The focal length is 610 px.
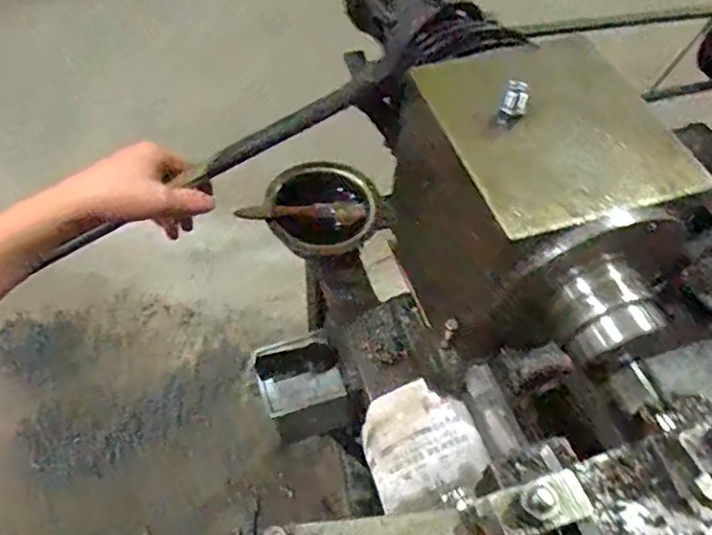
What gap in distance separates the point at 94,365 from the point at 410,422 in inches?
41.07

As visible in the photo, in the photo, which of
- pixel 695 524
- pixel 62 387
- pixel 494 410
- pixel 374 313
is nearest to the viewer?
pixel 695 524

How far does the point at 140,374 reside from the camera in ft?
4.672

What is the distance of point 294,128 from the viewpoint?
0.560m

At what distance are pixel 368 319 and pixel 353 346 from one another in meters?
0.036

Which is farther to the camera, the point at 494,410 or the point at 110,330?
the point at 110,330

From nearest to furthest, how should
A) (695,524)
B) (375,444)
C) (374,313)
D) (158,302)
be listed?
1. (695,524)
2. (375,444)
3. (374,313)
4. (158,302)

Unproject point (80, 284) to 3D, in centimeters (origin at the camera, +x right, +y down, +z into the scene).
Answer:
(-65.6, 4.0, 142.9)

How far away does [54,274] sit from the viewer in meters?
1.381

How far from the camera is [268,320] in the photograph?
1515 mm

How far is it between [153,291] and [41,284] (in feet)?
0.861

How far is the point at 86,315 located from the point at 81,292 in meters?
0.057

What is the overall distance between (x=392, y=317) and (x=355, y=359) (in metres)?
0.064

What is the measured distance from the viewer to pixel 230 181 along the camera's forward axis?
5.006 feet

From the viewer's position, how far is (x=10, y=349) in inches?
53.17

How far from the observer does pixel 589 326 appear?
0.411 m

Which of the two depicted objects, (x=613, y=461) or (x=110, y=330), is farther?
(x=110, y=330)

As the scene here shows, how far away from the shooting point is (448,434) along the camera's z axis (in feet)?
1.930

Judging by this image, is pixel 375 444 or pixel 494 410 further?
pixel 375 444

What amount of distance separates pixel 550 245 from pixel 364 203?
1.164ft

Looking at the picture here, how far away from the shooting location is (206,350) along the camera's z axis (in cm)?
147.3

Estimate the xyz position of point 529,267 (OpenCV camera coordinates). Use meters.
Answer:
(0.113, 0.000, 0.402)

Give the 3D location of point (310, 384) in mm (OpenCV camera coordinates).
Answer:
(-54, 137, 709)
